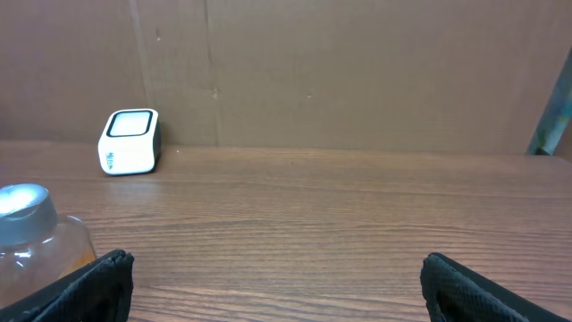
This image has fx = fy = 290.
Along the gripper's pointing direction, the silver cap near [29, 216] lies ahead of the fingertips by 6.4 cm.
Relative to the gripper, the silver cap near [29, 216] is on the left.
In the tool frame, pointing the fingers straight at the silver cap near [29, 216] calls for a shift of 14.7 cm to the left and 2.7 cm down.
